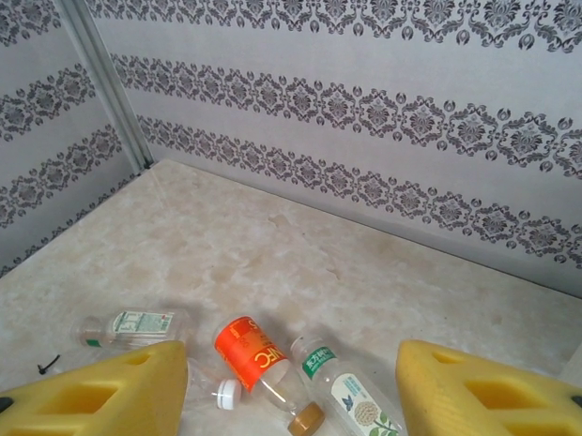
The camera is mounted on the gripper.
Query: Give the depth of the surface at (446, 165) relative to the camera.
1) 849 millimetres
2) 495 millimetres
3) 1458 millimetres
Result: 2)
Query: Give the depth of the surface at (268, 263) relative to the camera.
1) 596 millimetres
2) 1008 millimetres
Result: 1)
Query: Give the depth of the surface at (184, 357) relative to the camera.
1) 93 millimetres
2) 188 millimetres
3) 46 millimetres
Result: 1)
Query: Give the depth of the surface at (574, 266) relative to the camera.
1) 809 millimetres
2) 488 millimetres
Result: 2)
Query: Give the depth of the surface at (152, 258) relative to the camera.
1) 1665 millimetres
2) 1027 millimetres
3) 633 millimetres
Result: 3)
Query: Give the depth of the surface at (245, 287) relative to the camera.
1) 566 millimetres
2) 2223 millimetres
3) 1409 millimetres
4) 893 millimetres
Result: 1)
